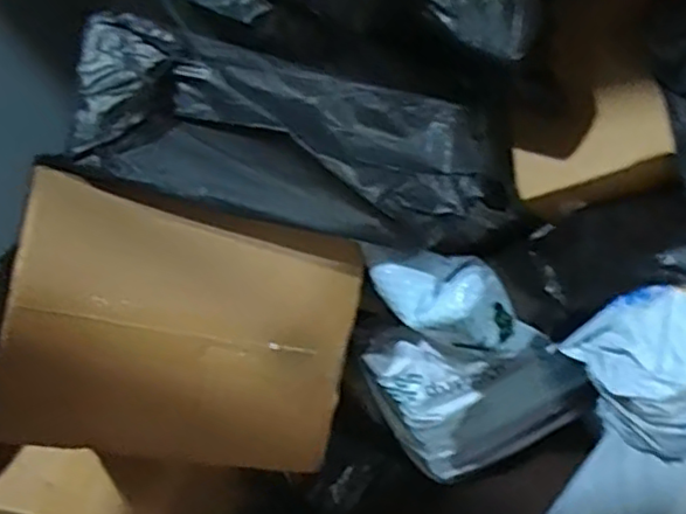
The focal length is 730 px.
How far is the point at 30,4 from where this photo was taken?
0.796 meters

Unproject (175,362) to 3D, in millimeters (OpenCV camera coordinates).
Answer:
(-126, 81, 562)

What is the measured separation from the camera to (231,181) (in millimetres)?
548

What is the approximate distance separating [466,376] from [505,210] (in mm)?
199

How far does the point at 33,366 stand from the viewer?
0.536 m

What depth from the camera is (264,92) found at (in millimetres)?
539

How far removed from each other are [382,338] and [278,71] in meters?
0.253

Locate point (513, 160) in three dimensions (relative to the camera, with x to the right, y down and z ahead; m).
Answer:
(0.153, -0.086, 0.648)

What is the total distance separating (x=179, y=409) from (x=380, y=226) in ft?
0.689

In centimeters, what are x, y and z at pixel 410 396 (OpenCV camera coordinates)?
(6.1, 12.5, 64.5)

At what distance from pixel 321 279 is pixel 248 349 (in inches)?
3.16

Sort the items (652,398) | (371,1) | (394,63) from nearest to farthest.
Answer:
1. (652,398)
2. (371,1)
3. (394,63)

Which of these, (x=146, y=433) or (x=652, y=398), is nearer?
(x=652, y=398)

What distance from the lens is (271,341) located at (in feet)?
1.886

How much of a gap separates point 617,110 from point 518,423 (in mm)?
332

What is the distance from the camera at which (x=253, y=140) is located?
53.3 cm

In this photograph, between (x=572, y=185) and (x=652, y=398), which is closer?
(x=652, y=398)

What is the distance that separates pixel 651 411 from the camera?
0.495 metres

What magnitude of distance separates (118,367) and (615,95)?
0.448 m

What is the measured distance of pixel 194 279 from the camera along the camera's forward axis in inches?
22.50

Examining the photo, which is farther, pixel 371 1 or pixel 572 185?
pixel 572 185

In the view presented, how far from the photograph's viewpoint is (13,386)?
0.539 meters

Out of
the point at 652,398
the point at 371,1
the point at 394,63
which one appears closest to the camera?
the point at 652,398
